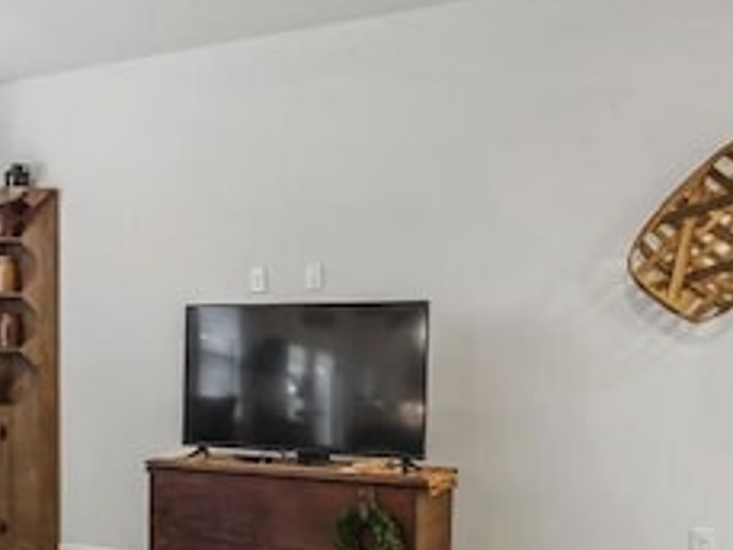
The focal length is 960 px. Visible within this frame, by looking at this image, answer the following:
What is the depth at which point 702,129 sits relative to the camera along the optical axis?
13.3ft

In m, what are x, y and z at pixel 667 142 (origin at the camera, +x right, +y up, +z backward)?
(1.12, 0.51, -4.08)

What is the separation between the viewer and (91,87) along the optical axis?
502 cm

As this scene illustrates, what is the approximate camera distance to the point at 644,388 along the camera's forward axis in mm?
4056

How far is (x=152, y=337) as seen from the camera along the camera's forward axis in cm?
482

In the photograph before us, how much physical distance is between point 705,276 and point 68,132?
10.4 feet

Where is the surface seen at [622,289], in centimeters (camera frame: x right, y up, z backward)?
(97, -7, -410)

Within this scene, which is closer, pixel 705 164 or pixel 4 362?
pixel 705 164

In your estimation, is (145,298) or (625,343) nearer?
(625,343)

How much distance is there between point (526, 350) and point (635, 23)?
1359 millimetres

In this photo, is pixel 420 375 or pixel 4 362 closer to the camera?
pixel 420 375

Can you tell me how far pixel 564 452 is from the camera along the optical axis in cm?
413

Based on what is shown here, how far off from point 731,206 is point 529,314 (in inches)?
32.7

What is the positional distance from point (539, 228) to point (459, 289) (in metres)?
0.41

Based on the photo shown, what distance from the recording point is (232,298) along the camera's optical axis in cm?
467

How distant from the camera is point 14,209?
497 centimetres

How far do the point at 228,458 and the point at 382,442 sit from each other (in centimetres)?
70

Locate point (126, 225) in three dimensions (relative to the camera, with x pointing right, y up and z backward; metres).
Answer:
(-1.26, 0.26, -4.91)

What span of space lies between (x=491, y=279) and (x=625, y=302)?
0.53 metres

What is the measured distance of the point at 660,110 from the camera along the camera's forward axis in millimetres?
4093

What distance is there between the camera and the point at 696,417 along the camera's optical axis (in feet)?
13.1
